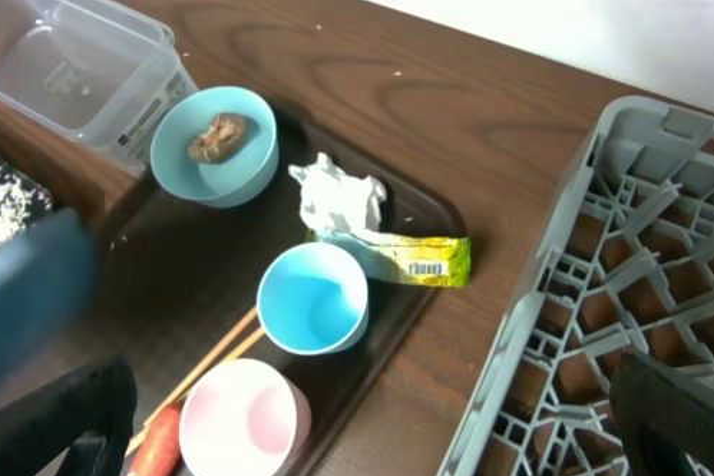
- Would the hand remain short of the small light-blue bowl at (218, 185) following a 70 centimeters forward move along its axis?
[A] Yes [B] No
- B
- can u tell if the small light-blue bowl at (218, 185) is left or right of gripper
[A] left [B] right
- A
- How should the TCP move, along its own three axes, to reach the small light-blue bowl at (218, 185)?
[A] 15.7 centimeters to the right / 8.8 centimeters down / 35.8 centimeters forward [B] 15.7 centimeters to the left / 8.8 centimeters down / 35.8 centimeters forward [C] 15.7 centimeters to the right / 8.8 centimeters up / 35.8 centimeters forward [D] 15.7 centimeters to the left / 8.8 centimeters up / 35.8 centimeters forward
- B
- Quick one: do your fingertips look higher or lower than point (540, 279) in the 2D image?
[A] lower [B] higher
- A
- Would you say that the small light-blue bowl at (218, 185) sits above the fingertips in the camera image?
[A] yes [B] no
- A
